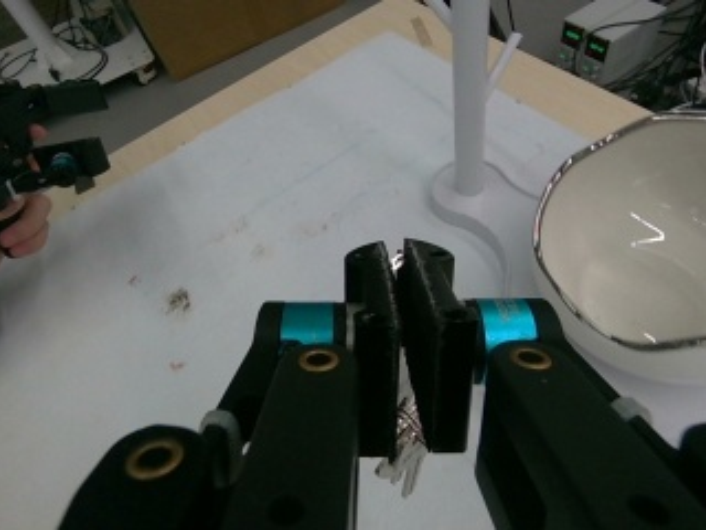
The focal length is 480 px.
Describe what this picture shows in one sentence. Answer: A black robotic gripper with teal bands holds a bunch of keys above a white-covered table, with a white stand and a pale, dark-rimmed bowl nearby.
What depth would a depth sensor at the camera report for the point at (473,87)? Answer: 289 mm
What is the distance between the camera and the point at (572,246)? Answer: 293 mm
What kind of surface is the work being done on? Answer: A wooden table with a white covering
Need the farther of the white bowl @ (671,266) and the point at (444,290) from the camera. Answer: the white bowl @ (671,266)
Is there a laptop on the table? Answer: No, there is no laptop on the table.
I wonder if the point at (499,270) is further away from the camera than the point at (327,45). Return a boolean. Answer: false
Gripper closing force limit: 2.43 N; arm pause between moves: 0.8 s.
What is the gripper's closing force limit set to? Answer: 2.43 N
